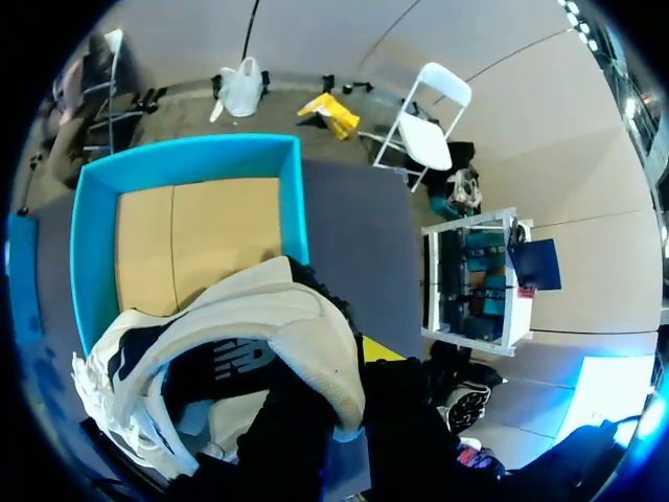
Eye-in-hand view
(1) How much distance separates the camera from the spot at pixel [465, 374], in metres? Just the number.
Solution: 1.20
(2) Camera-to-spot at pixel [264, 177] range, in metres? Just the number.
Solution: 0.37
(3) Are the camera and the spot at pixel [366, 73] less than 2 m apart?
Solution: Yes.
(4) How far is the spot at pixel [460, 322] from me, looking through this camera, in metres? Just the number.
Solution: 1.23
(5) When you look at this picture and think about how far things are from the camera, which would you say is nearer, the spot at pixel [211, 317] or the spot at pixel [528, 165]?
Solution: spot at pixel [211, 317]
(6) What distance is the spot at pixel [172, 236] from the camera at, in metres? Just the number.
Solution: 0.29
